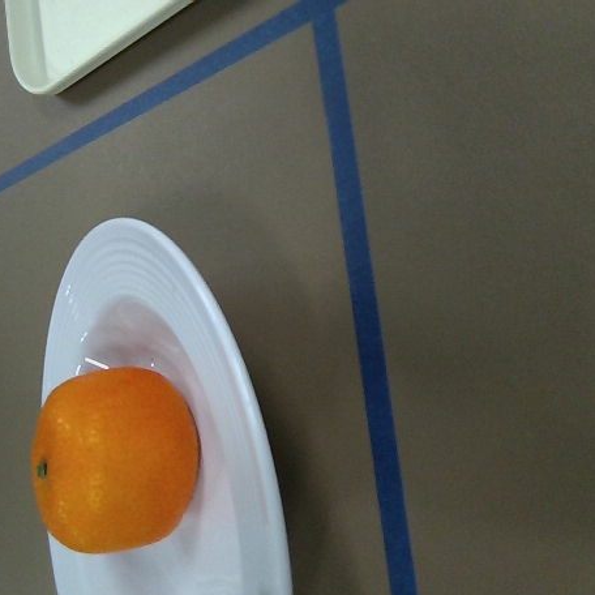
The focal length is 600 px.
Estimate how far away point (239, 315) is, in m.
0.255
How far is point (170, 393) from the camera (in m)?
0.225
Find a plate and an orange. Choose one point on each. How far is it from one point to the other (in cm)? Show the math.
Plate: pixel (133, 305), depth: about 22.7 cm
Orange: pixel (115, 444), depth: about 20.7 cm
Difference across the image: about 4.8 cm
Depth difference = 22.7 - 20.7 = 2.0 cm
Total distance = sqrt(difference across the image^2 + depth difference^2) = sqrt(4.8^2 + 2.0^2) = 5.2 cm
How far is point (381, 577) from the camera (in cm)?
21.2
